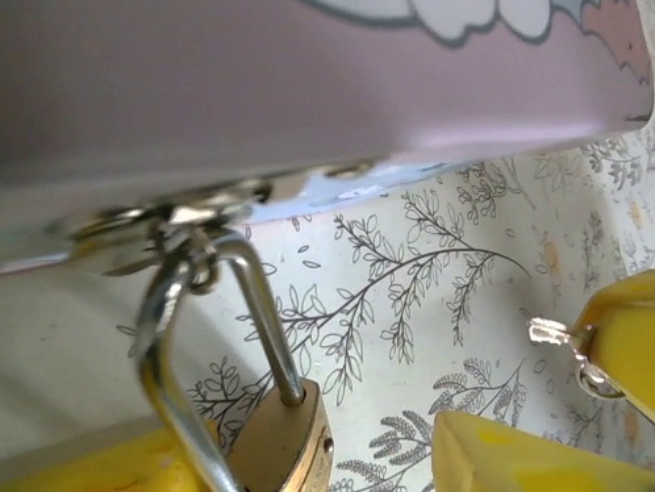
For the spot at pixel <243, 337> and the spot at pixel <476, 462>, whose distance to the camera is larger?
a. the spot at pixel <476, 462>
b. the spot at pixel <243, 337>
b
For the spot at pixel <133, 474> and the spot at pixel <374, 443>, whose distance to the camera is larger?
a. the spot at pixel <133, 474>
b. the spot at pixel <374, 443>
b
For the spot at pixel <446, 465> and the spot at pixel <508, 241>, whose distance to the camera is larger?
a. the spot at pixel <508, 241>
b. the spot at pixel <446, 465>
a
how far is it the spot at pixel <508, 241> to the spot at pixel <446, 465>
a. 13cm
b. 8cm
a
